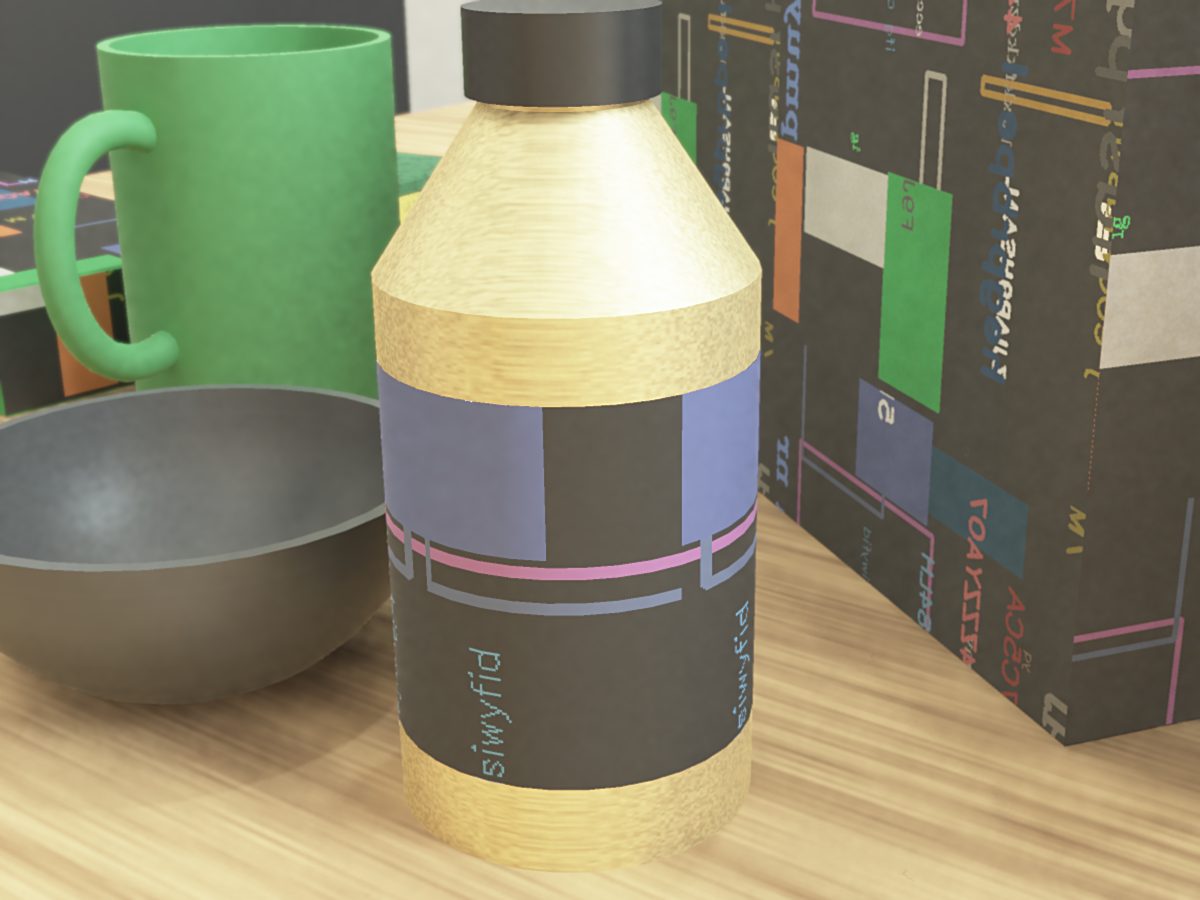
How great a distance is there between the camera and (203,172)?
0.43m

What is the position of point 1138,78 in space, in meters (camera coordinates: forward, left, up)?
(0.254, -0.083, 0.057)

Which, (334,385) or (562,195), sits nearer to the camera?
(562,195)

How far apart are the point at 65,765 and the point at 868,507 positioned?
0.560ft

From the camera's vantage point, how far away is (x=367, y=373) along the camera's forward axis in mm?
461

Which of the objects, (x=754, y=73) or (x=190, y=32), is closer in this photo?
(x=754, y=73)

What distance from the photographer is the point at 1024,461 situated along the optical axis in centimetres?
29.5

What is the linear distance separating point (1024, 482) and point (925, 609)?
50mm

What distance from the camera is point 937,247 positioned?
1.030ft

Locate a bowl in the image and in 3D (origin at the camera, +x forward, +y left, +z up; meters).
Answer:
(190, 506), at (0.365, 0.091, -0.013)

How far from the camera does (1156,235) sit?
26.5cm

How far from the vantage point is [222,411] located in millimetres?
367

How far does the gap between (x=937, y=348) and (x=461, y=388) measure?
0.12 m

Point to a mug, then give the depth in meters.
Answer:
[233,206], 0.429 meters

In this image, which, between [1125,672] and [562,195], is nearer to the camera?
[562,195]

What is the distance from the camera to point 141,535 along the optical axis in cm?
35.9

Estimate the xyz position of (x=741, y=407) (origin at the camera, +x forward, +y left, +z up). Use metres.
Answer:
(0.250, -0.022, 0.006)

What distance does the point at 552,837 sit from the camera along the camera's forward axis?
0.26 meters

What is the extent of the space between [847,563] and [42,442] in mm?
177
